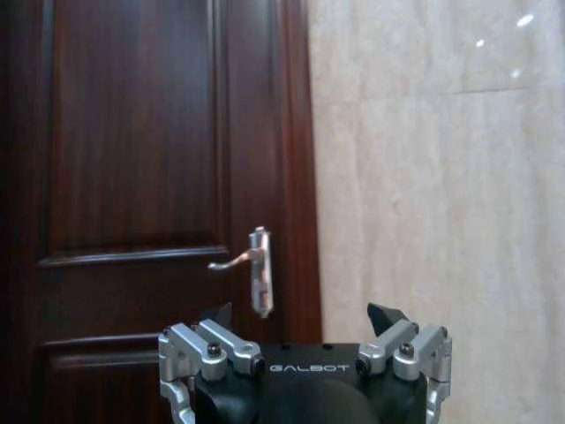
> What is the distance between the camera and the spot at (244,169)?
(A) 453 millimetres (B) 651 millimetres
(B) 651 millimetres
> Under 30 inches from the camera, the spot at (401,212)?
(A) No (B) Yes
(B) Yes
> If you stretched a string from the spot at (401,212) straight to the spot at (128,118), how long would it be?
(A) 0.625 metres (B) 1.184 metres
(A) 0.625 metres
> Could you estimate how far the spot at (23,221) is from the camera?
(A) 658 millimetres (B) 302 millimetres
(A) 658 millimetres
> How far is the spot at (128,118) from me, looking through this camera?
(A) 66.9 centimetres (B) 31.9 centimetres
(A) 66.9 centimetres
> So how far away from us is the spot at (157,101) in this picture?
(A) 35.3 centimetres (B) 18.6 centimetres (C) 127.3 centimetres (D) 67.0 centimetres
(D) 67.0 centimetres
